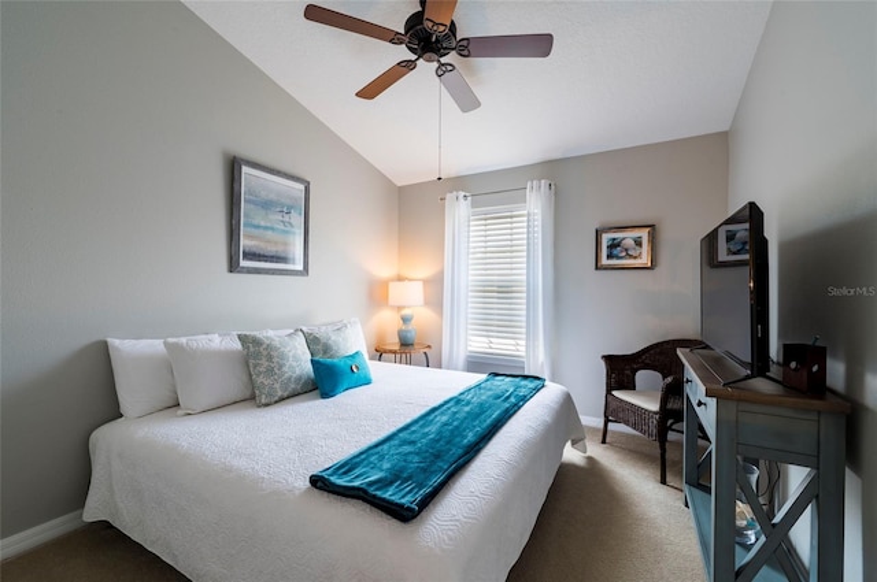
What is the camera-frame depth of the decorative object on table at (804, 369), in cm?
117.4
